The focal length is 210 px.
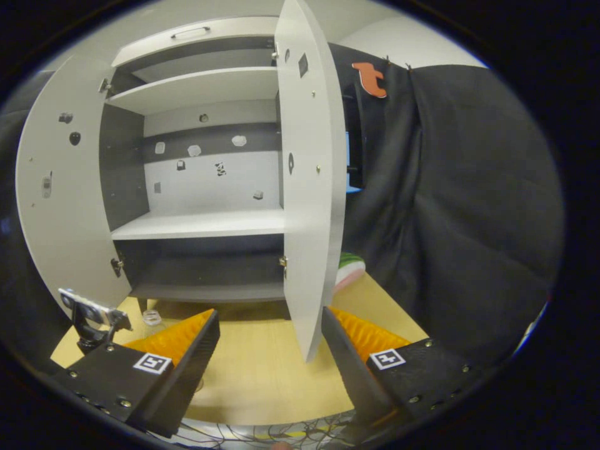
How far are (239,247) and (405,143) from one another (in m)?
0.864

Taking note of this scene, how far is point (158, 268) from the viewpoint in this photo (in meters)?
0.534

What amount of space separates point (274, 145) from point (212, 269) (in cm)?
50.0

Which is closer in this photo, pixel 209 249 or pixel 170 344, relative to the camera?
pixel 170 344

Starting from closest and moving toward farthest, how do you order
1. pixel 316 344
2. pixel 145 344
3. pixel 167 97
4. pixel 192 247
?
1. pixel 145 344
2. pixel 316 344
3. pixel 167 97
4. pixel 192 247

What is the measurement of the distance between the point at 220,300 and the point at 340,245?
0.421m

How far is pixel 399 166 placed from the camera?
76.3 centimetres

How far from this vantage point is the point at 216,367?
33.1cm

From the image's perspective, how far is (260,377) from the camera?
0.324m

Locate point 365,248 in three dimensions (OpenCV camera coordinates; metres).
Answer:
(0.312, 0.121, 0.895)

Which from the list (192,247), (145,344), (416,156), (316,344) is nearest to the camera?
(145,344)

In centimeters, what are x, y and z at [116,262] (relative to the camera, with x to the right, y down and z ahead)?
(-46.8, 10.9, 34.3)

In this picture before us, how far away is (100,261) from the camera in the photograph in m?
0.280

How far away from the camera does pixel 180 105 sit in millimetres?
452

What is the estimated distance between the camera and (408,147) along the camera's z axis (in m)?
0.742

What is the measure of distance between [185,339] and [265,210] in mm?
503

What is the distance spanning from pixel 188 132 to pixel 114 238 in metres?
0.439

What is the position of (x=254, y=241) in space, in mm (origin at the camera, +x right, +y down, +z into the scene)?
(-161, 67, 688)

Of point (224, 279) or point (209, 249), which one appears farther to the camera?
point (209, 249)

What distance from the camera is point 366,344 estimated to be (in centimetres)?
9.2

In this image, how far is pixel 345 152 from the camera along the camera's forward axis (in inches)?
6.70

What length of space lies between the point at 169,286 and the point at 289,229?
415mm

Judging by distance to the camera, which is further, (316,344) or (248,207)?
(248,207)
